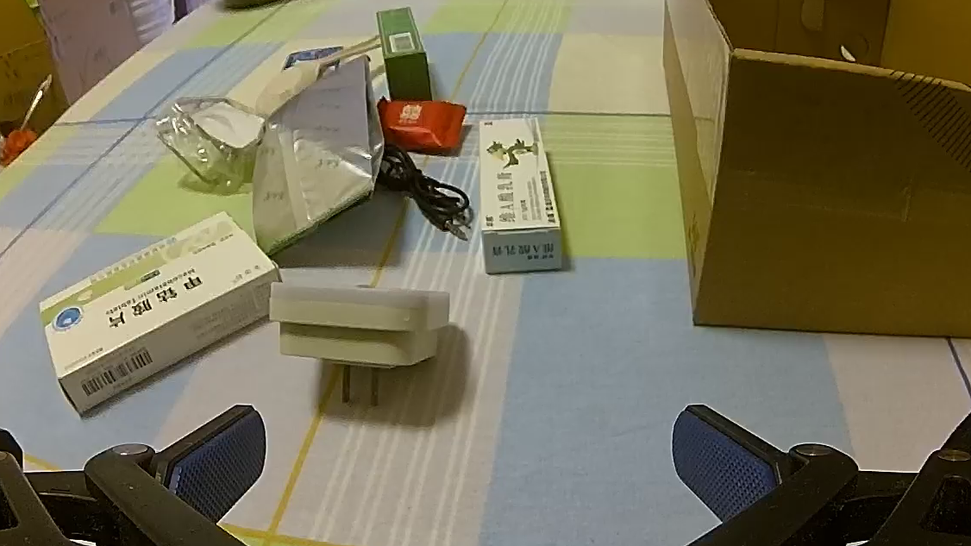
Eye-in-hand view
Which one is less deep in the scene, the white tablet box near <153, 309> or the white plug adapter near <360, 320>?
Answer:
Should be the white plug adapter.
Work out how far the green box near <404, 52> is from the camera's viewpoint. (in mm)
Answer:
Looks like 446 millimeters.
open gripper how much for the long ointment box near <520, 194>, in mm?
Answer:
Probably around 39 millimeters.
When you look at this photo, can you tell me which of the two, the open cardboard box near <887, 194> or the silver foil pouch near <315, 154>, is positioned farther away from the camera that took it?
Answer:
That would be the silver foil pouch.
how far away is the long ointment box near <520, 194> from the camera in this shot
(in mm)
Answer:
339 millimeters, roughly.
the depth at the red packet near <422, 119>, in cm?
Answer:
Depth: 43.6 centimeters.
